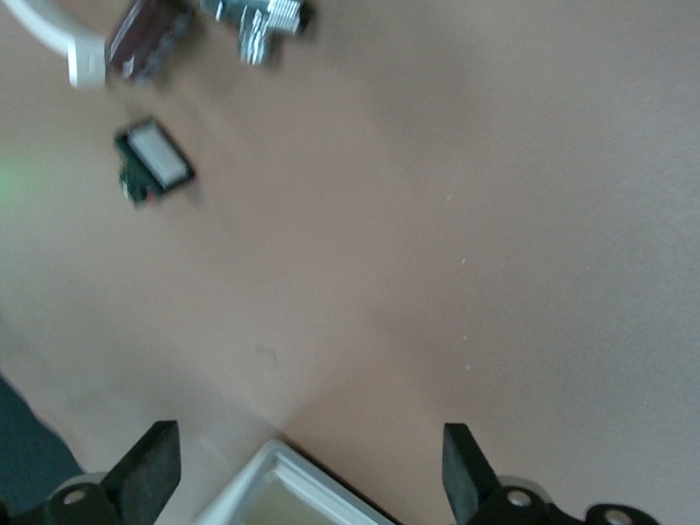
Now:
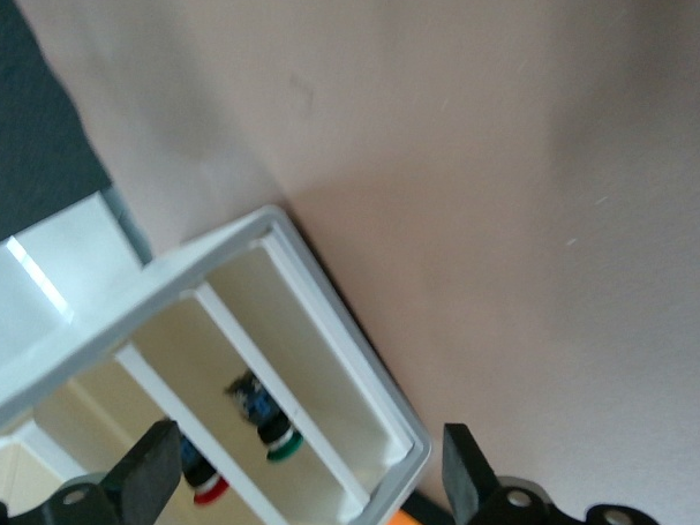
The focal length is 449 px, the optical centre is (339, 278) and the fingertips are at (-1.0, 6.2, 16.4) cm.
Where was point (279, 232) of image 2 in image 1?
[285, 460]
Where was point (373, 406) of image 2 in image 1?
out of view
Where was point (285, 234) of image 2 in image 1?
[290, 460]
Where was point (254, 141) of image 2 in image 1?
[241, 400]
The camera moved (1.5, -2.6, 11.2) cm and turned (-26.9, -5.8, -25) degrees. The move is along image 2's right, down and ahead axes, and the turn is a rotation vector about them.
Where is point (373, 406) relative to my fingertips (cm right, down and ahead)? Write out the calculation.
Match in image 1: out of view, so can't triangulate
Depth by eye ≈ 41.2 cm
Right of the camera = (x − centre x) × depth ÷ focal length = (373 − 339) × 41.2 ÷ 449 = 3.1 cm
Down from the camera = (y − centre y) × depth ÷ focal length = (406 − 278) × 41.2 ÷ 449 = 11.7 cm
From the fingertips = (right, down, depth) − fingertips = (3.1, 11.7, 41.2) − (-1.0, 6.2, 16.4) = (4.1, 5.5, 24.8) cm
If I closed now, would that point be between the fingertips? no
